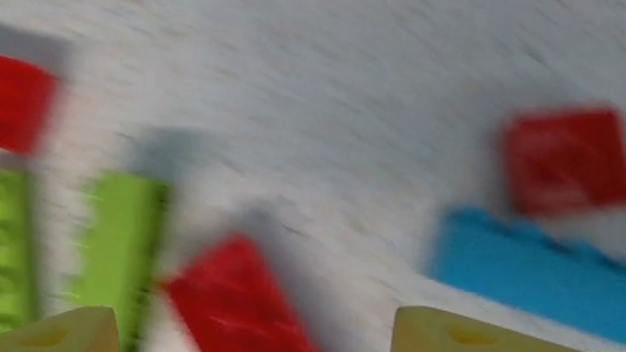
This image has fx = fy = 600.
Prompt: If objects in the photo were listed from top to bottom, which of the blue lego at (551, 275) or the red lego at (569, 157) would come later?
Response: The blue lego.

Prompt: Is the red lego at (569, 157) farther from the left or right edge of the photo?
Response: Left.

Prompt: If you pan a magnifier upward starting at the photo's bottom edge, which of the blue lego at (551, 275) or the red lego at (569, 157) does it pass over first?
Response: The blue lego.

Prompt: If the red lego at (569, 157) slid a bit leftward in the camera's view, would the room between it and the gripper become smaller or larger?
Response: Smaller.

